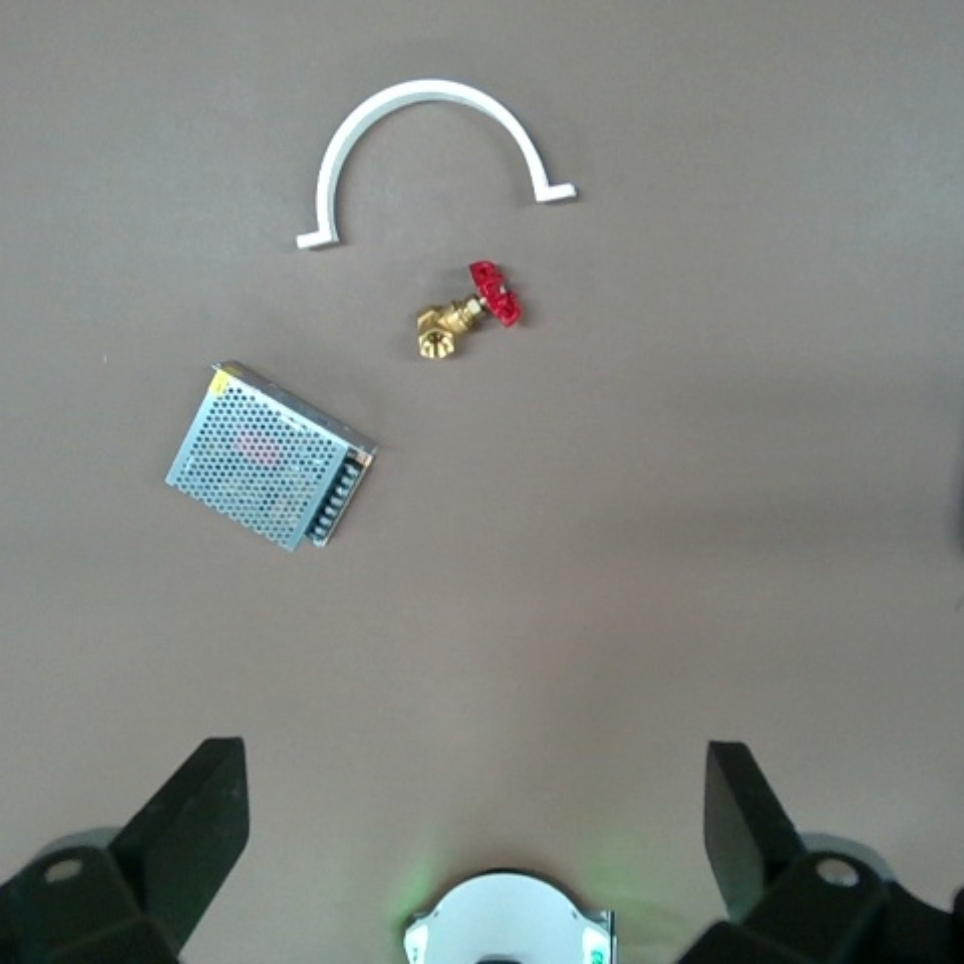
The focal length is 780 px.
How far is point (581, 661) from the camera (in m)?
0.653
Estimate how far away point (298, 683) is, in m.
0.666
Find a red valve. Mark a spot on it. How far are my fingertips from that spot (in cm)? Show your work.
Where the fingertips would meet: pixel (475, 785), depth ≈ 16.4 cm
Red valve: pixel (503, 302), depth ≈ 53.7 cm
Forward = object depth − fingertip depth = 53.7 − 16.4 = 37.3 cm
Right of the fingertips ≈ -0.5 cm
Down from the fingertips ≈ -19.2 cm
Straight-line distance = √(forward² + right² + down²) = √(37.3² + (-0.5)² + (-19.2)²) = 42.0 cm
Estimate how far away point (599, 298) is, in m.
0.576
